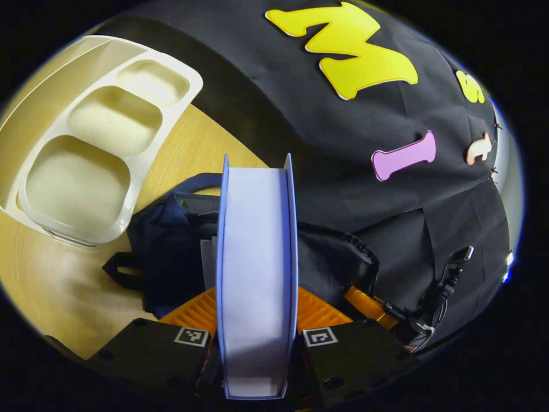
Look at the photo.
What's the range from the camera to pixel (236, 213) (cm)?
10.6 centimetres
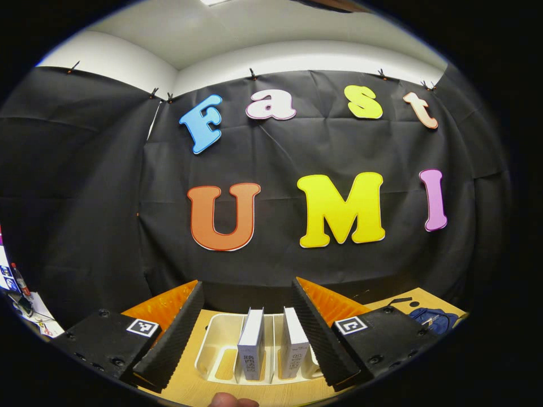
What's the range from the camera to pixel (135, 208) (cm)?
60.3 centimetres
